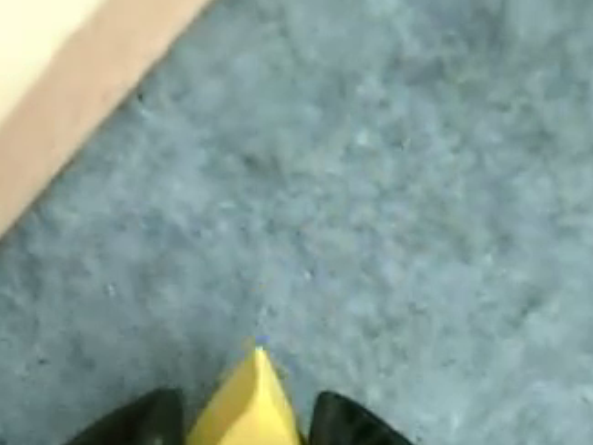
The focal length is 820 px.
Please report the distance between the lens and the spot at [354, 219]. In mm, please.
I'd say 120 mm.
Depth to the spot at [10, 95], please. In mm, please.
The spot at [10, 95] sits about 109 mm away.
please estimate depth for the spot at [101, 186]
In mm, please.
Looks like 119 mm.
